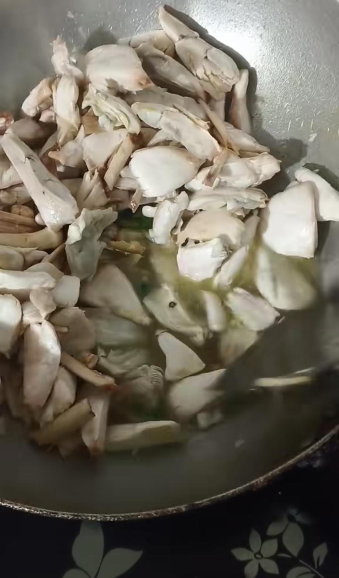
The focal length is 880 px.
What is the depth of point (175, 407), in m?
0.548
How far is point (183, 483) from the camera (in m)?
0.508
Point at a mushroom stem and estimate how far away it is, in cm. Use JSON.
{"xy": [64, 424], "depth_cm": 52.5}
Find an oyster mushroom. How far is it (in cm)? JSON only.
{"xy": [39, 363], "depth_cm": 53.0}
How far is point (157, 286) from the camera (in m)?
0.593
